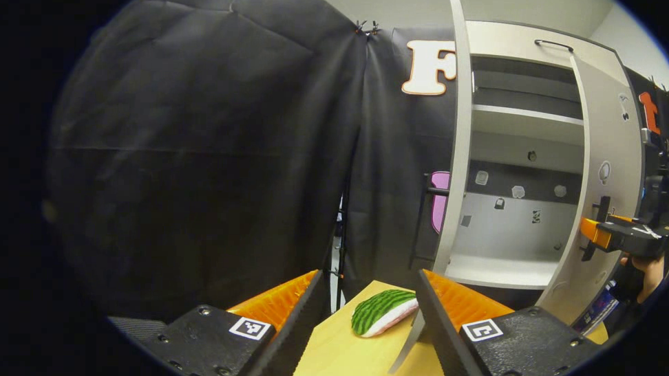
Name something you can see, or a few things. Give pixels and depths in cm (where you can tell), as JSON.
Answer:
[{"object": "pale wooden tabletop", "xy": [344, 373]}, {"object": "green striped watermelon-slice coaster", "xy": [381, 312], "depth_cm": 59.9}, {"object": "white two-door cabinet", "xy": [522, 132], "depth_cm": 43.0}]

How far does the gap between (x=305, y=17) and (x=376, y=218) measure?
853mm

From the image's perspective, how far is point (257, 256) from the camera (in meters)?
0.542

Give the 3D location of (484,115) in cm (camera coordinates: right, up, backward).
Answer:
(33.9, 18.9, -39.4)

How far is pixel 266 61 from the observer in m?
0.429

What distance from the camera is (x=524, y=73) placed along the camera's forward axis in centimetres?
32.4

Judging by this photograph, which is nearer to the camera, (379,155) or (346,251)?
(379,155)

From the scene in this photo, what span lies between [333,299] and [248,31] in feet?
4.243

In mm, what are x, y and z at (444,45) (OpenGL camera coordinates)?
(390, 617, -583)

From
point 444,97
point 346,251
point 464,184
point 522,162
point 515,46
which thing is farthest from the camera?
point 346,251

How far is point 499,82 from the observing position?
0.435 metres

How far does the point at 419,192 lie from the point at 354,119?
381 mm

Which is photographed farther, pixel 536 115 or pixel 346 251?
pixel 346 251

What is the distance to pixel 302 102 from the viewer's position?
0.550 metres

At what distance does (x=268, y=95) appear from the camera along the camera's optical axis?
1.533 feet

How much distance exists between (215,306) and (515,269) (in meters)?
0.811

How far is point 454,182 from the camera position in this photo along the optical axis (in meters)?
0.193

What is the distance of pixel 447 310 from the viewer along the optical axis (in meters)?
0.083
